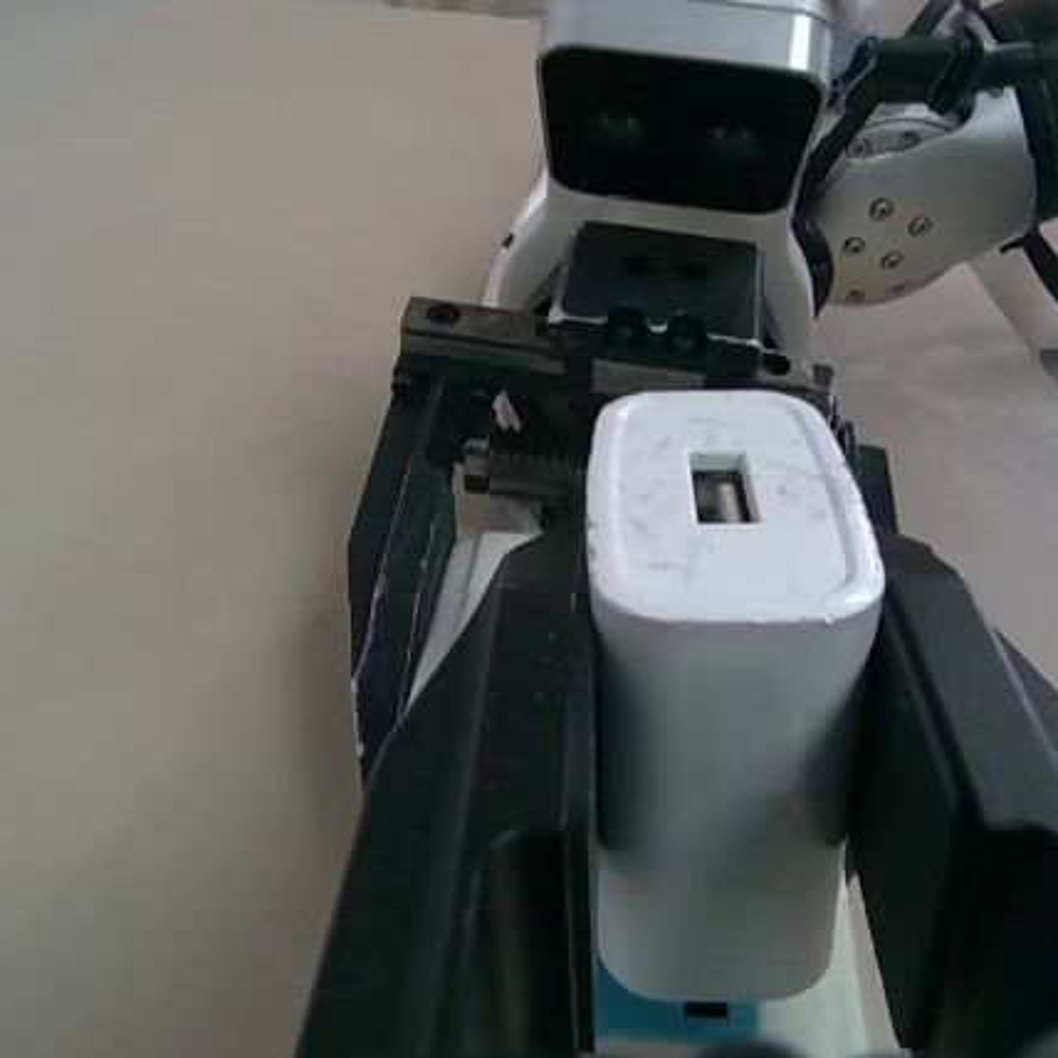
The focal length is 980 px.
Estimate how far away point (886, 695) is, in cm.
7.3
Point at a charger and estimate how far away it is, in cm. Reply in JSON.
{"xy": [725, 695], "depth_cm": 7.1}
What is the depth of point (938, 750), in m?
0.064
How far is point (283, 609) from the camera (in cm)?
20.1
